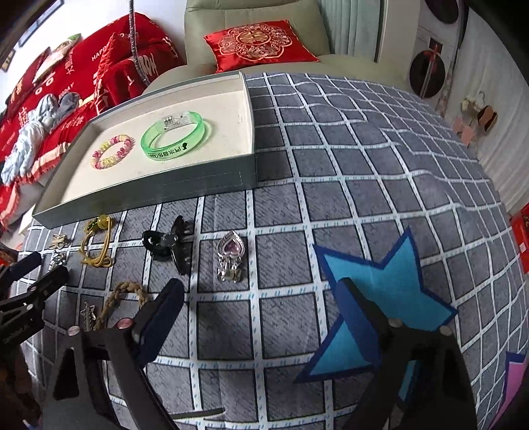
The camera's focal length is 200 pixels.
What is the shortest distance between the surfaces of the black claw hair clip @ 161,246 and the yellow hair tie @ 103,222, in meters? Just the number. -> 0.042
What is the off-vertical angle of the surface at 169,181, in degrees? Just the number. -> 2
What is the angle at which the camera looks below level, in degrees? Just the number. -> 57
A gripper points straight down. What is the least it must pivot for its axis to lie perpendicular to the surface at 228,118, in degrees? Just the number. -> 1
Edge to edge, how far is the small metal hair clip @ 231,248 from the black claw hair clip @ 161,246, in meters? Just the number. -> 0.021
